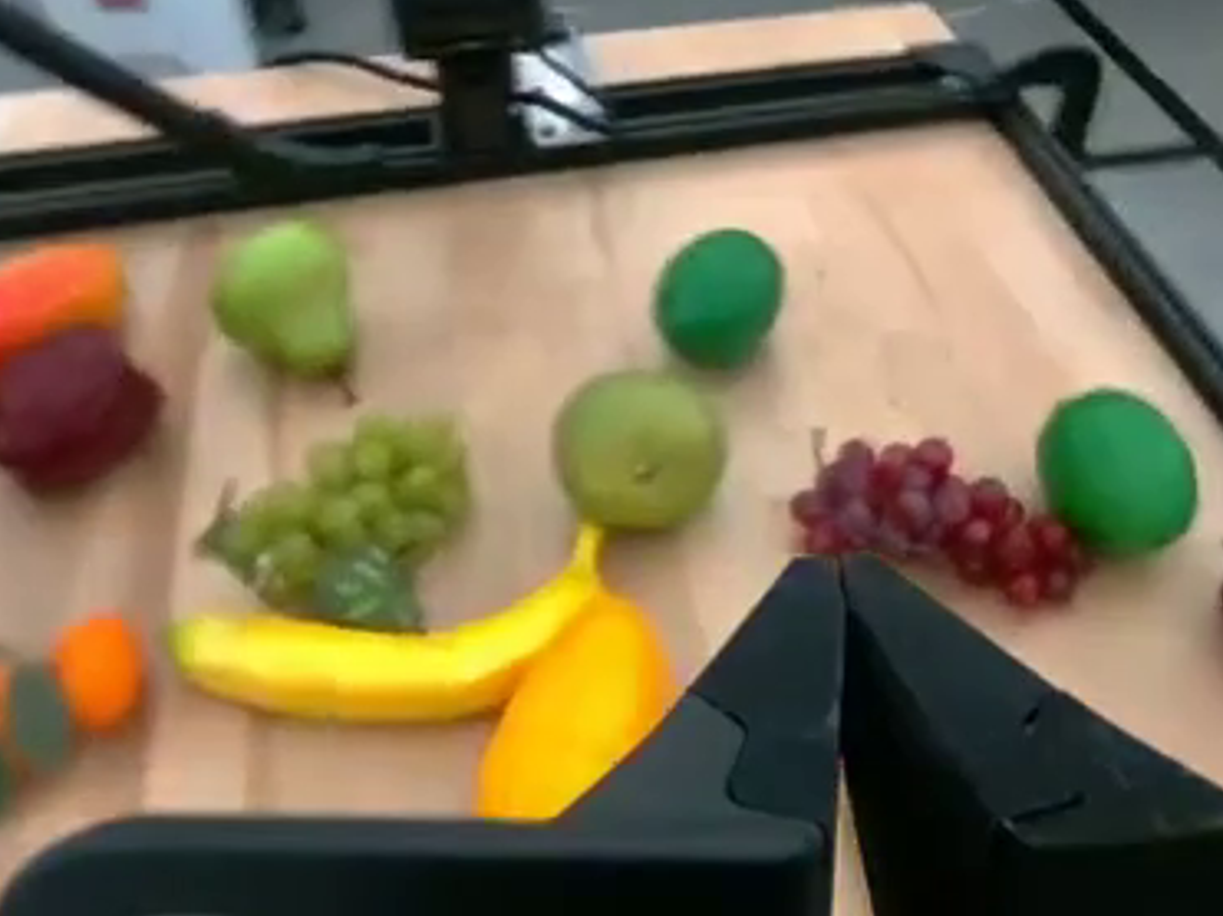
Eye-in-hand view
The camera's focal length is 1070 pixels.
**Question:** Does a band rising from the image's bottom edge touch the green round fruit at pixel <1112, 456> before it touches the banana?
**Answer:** no

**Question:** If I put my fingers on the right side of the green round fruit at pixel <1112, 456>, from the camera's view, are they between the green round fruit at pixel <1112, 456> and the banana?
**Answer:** no

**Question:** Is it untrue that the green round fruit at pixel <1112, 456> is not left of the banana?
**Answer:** no

